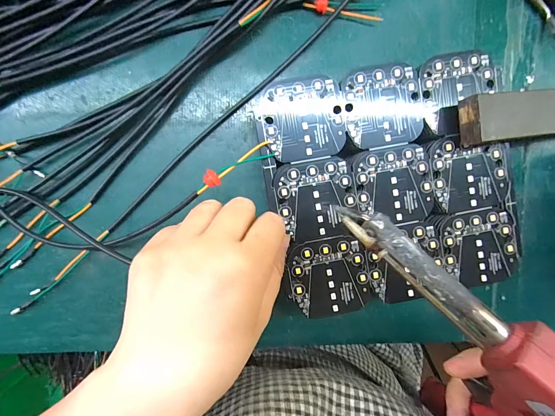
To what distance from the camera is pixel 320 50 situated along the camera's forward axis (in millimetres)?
231

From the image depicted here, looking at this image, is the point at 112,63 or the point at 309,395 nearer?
the point at 309,395

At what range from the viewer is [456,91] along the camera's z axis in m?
0.20

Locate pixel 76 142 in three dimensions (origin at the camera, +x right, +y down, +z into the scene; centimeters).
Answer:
(-14.8, -4.8, 22.3)

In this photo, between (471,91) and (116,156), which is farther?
(116,156)

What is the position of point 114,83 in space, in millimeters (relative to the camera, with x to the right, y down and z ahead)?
(-119, -91, 221)

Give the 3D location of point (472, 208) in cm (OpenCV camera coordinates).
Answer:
(13.6, 0.0, 21.2)

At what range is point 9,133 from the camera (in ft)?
0.71

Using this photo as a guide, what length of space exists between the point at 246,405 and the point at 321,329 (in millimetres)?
95

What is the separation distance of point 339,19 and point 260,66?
0.07m

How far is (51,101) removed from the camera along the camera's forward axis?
0.22 meters

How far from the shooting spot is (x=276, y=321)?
0.794 feet

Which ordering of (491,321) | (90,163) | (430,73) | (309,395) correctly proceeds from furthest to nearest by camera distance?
(90,163) > (430,73) > (309,395) > (491,321)

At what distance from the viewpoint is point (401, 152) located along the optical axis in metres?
0.21

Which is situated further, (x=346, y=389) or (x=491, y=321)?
(x=346, y=389)

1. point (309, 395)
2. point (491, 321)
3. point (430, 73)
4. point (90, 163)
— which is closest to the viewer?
point (491, 321)

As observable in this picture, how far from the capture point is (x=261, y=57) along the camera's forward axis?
22.7 cm

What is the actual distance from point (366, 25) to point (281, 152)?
0.410 feet

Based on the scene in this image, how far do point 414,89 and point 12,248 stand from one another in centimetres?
30.6

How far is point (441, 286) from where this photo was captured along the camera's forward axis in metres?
0.15

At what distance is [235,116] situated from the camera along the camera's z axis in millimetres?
230

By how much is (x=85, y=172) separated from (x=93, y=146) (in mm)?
20

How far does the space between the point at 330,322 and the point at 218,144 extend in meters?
0.17
